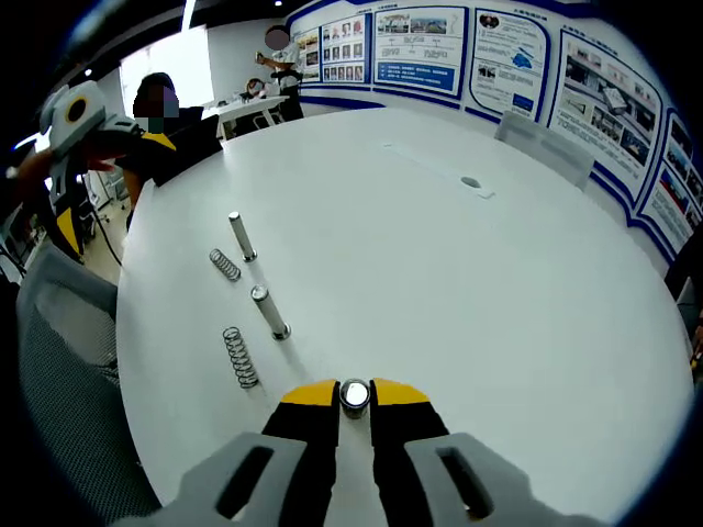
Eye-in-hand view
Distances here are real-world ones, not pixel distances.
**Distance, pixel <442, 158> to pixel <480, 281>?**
~35.6 centimeters

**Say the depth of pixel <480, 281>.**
~22.0 centimeters

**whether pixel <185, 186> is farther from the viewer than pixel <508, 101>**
No

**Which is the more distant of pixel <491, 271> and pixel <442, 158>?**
Pixel <442, 158>

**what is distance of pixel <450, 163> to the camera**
~43.5 centimeters

